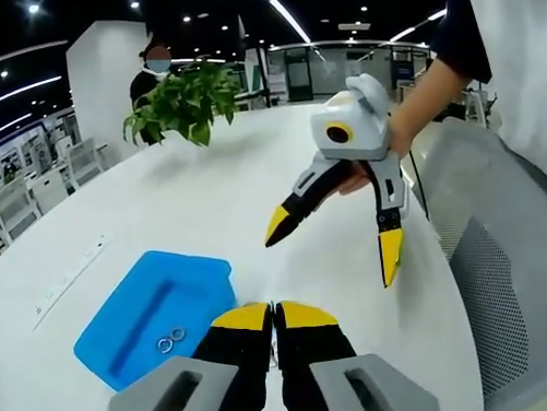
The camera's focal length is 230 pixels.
estimated 3D distance, point column 273, row 38 to the potted plant near column 186, row 101 (m)	5.387
nearer to lens (the potted plant near column 186, row 101 / point column 281, row 279)	point column 281, row 279
distance camera to point column 408, row 150 (m)	0.251
distance from camera to point column 347, row 352 (m)	0.062
distance point column 408, row 150 to point column 281, row 279 (m)	0.227
